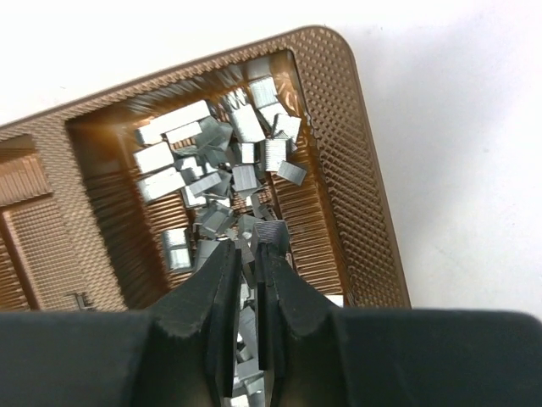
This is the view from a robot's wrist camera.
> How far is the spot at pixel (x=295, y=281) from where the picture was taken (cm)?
around 10.0 cm
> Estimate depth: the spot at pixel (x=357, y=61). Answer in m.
around 0.177 m
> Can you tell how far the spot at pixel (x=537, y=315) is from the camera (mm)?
around 195 mm
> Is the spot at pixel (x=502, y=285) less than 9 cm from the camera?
nope
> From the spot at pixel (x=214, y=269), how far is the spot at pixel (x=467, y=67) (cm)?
around 15.2 cm
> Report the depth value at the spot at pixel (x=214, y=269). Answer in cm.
around 10.8 cm
